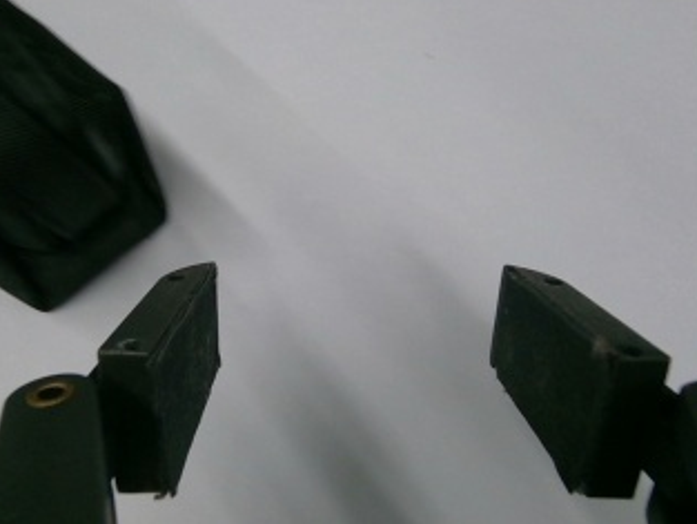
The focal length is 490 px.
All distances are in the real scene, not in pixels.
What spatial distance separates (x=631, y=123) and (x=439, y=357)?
0.441 feet

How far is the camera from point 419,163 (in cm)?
19.4

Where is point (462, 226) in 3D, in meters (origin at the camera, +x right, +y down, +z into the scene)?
(0.042, -0.013, 0.183)

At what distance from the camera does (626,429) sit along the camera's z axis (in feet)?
0.24

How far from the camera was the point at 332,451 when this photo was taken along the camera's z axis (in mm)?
146

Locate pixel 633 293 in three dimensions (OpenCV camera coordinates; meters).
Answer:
(0.099, 0.011, 0.177)

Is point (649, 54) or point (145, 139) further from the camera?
point (649, 54)

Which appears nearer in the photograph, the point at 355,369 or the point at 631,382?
the point at 631,382

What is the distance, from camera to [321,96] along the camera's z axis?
205mm

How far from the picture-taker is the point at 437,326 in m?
0.17

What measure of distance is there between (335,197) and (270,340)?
0.06 m

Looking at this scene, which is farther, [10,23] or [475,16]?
[475,16]

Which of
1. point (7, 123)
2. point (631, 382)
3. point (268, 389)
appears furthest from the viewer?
point (268, 389)

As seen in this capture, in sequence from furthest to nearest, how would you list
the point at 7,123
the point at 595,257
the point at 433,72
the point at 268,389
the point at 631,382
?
the point at 433,72 > the point at 595,257 > the point at 268,389 > the point at 7,123 > the point at 631,382

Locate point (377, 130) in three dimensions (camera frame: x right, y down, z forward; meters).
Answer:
(0.011, -0.054, 0.200)

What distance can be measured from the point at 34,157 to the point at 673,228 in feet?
0.70

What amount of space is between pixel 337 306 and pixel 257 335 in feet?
0.09

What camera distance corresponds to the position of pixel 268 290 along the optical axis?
0.17 metres

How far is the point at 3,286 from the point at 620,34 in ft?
0.91

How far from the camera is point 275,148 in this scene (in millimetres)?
192

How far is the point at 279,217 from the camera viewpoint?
179mm

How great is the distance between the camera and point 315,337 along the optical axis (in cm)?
16.1

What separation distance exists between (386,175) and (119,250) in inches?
4.03
